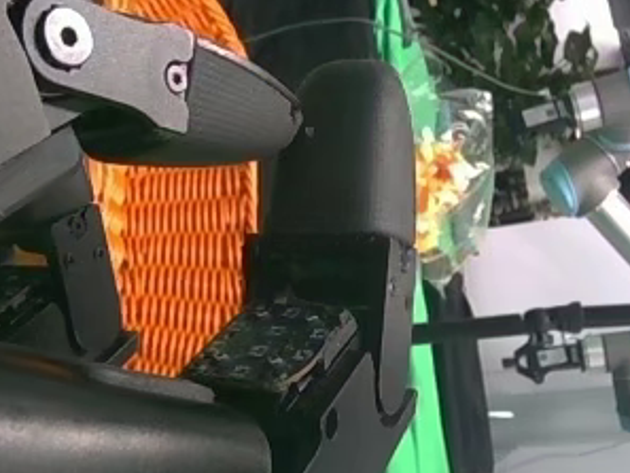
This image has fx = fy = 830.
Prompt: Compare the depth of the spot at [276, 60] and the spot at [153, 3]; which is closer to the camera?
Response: The spot at [153, 3].

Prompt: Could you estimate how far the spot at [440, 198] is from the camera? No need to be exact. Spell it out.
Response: One hundred twelve centimetres.

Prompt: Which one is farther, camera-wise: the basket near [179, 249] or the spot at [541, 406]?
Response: The spot at [541, 406].

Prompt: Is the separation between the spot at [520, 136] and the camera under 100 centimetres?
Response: No.

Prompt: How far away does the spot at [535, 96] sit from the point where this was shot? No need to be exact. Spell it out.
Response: One hundred thirty centimetres.

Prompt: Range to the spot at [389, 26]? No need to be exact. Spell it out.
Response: One hundred twenty centimetres.

